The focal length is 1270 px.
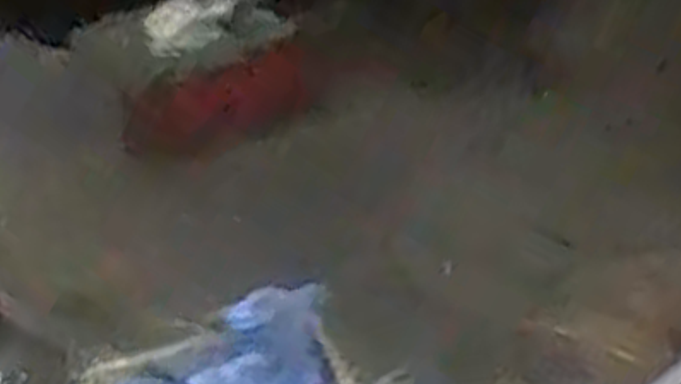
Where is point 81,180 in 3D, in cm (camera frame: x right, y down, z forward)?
(-50.3, -2.4, 243.1)

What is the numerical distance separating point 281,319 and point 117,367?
0.413 feet

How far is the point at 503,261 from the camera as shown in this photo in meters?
2.148

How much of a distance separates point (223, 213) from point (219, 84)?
289mm

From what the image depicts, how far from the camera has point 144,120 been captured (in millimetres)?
2309

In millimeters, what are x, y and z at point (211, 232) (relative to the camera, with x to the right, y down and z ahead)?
(-246, 76, 2408)

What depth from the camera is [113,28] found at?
225.7 centimetres

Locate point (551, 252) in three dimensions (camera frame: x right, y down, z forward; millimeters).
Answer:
(338, 100, 2108)

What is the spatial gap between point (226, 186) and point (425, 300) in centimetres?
45.3

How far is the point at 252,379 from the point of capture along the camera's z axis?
0.836 m

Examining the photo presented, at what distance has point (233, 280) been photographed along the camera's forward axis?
2480mm

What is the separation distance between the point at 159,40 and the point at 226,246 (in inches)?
16.41

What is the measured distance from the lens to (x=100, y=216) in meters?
2.440

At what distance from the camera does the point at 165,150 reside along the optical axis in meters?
2.371

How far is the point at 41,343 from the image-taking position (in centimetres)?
94.9

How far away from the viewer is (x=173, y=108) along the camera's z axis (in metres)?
2.285
